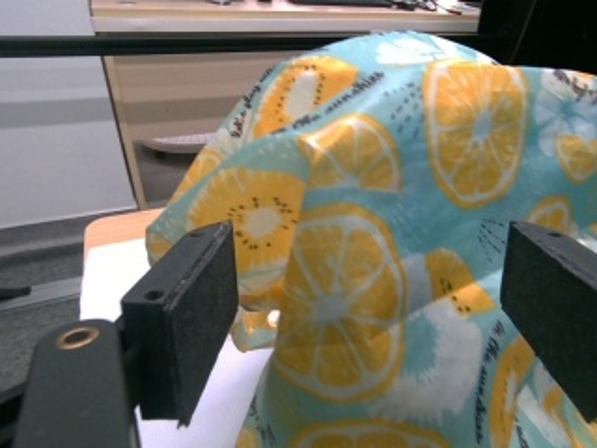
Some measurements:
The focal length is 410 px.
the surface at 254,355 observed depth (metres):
0.35
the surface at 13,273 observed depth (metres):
1.35
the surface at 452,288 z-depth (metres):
0.14
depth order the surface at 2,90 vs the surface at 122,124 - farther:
surface at 122,124
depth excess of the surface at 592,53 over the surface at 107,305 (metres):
0.94
